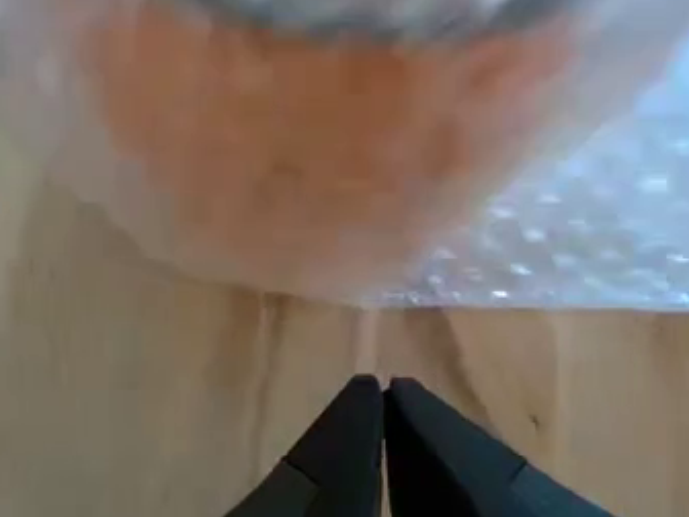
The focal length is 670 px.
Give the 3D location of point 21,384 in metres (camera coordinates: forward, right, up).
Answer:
(0.131, -0.065, -0.025)

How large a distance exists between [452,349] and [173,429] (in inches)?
2.47

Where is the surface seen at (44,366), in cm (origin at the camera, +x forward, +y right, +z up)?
(13.3, -6.1, -2.2)

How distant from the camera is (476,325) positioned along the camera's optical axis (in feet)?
0.500

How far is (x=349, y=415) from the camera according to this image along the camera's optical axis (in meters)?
0.087

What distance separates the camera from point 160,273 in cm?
14.5

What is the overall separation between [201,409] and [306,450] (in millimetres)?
63

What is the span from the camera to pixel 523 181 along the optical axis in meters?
0.168

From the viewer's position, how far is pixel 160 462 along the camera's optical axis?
5.04 inches

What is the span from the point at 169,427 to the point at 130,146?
0.065m

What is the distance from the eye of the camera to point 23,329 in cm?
13.6

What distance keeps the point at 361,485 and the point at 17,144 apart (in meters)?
0.124

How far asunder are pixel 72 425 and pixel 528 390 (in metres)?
0.097

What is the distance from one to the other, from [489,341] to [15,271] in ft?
0.343

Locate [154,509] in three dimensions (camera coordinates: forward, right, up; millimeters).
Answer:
(125, -37, -48)

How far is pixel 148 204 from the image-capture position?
0.151m

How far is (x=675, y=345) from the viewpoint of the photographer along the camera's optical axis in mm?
159

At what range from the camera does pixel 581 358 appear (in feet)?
0.504
